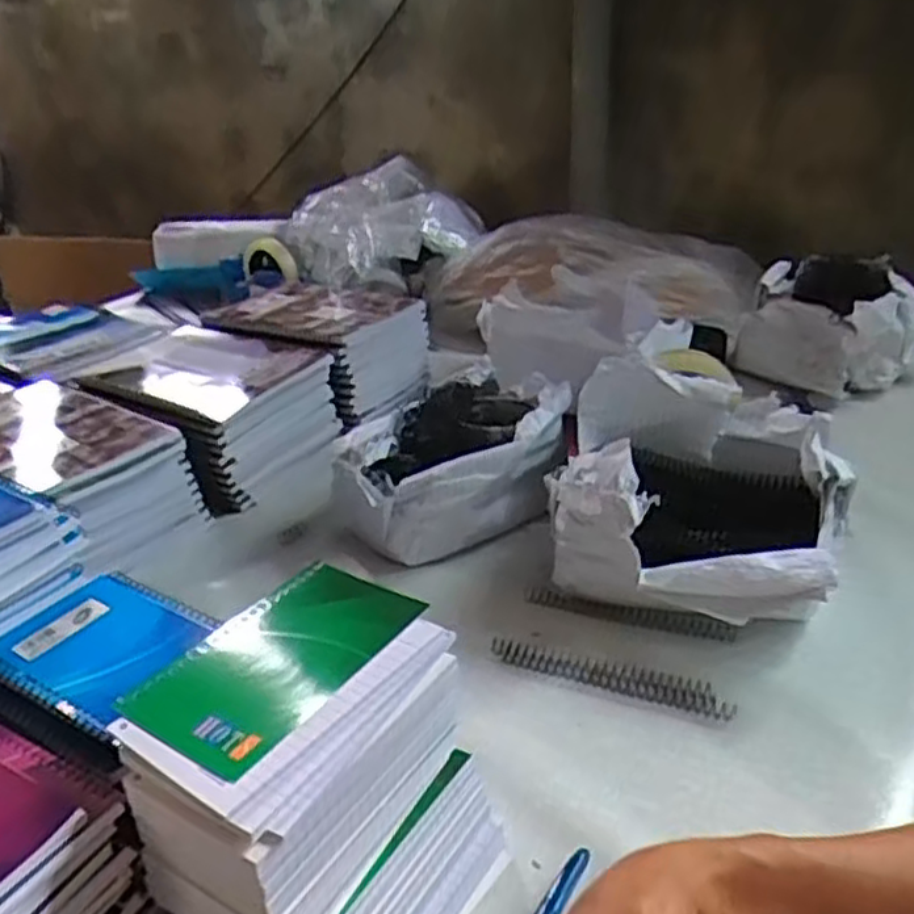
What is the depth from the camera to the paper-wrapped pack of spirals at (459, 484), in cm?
73.3
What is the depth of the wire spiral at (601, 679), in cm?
57.4
